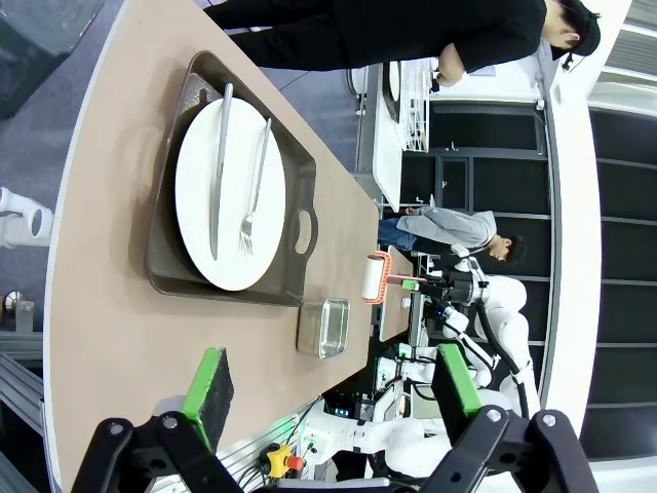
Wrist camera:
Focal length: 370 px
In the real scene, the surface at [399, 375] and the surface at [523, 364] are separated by one hundred fifty-eight centimetres, point to point.
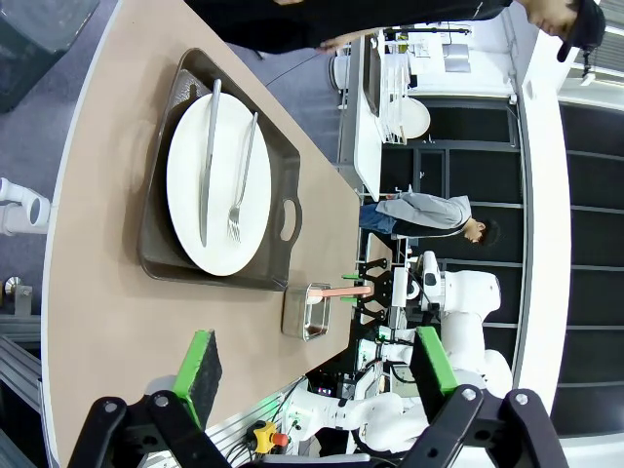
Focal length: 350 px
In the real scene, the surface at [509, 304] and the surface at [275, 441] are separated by three hundred eighty-nine centimetres, point to point.
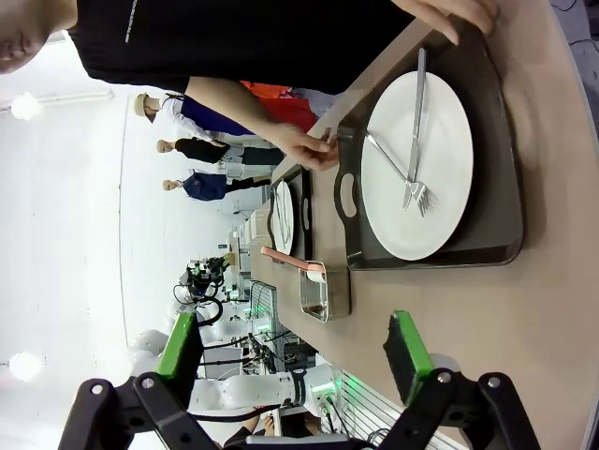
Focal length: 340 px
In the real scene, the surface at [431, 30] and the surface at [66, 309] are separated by five hundred eight centimetres, point to point.
